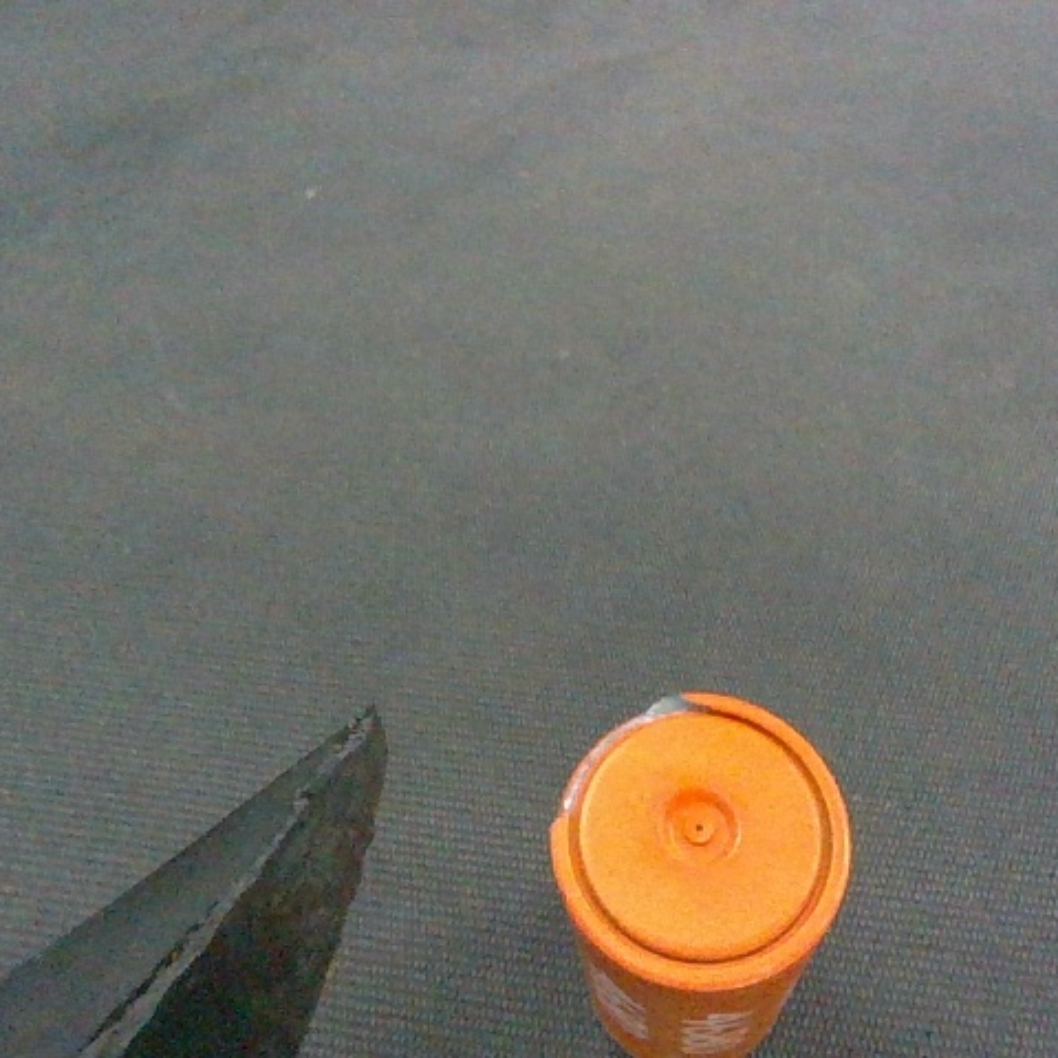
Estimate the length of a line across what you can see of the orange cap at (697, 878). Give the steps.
Real size ≈ 4.2 cm
Endpoints: (571, 917), (847, 832)
Size in pixels = sqrt((847 - 571)^2 + (917 - 832)^2) = 289 px
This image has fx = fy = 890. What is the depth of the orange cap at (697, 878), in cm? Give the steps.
Depth = focal length * real size / size in pixels = 890 * 4.2 / 289 = 12.9 cm
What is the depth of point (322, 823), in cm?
8.7
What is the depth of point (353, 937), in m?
0.20
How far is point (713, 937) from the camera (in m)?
0.12
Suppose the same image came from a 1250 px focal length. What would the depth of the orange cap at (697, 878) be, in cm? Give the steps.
Depth = focal length * real size / size in pixels = 1250 * 4.2 / 289 = 18.2 cm
